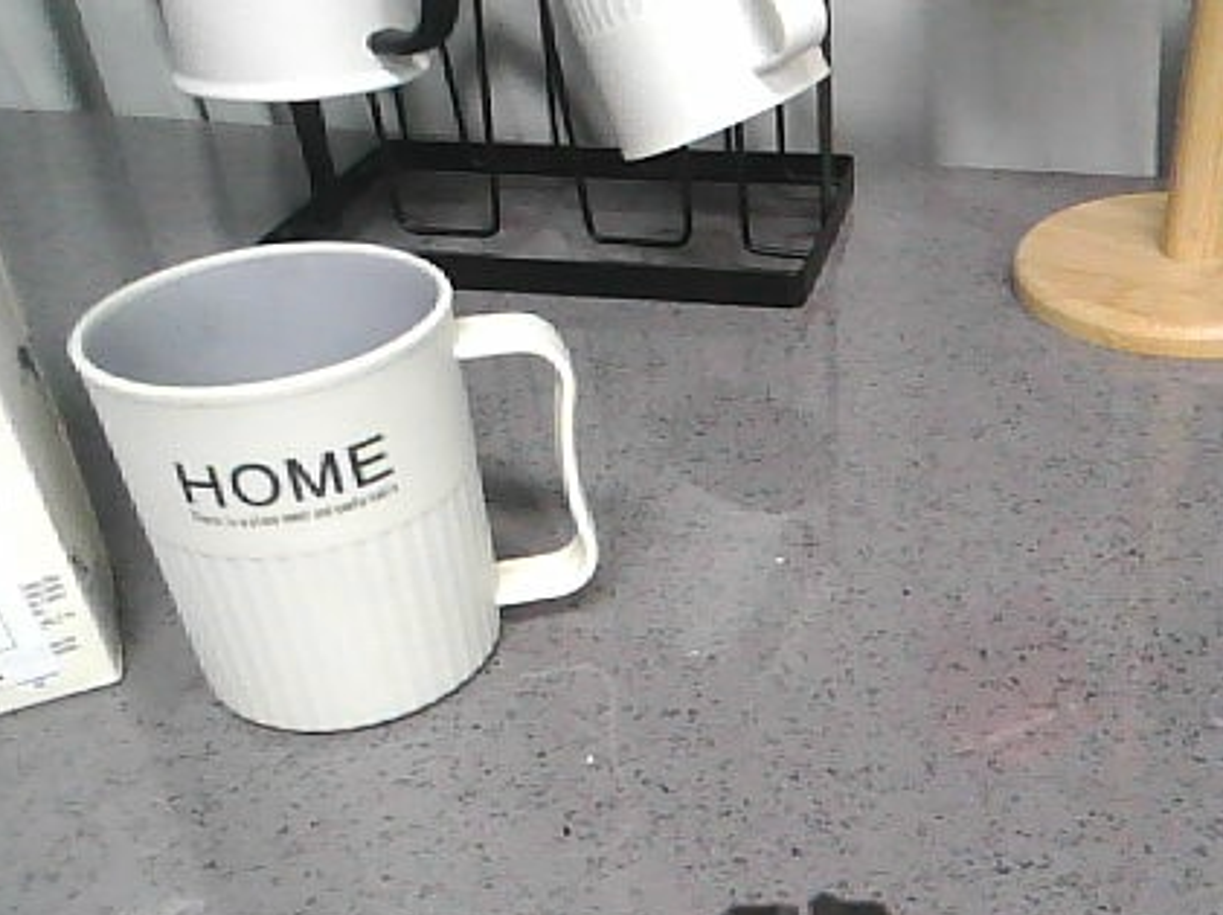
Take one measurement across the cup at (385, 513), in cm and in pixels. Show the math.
Actual size ≈ 11.9 cm
Opposite edges: (274, 246), (456, 682)
Size in the image = √((456 - 274)² + (682 - 246)²) = 472 px
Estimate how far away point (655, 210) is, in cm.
62.9
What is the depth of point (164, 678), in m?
0.380
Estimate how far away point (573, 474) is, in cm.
36.8
